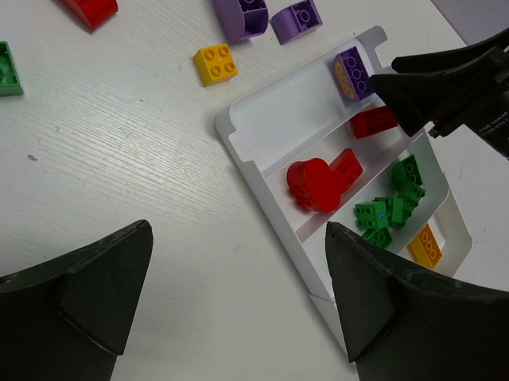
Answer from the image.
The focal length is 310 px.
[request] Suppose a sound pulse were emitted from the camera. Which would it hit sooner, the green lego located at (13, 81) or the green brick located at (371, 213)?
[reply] the green lego
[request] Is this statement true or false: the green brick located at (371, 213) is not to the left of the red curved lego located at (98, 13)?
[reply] true
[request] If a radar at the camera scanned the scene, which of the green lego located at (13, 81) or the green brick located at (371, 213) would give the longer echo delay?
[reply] the green brick
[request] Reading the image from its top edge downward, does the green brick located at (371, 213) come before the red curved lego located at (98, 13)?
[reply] no
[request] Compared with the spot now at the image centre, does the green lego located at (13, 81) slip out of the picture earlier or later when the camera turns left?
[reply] later
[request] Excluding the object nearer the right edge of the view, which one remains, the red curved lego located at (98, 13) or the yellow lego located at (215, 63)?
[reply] the red curved lego
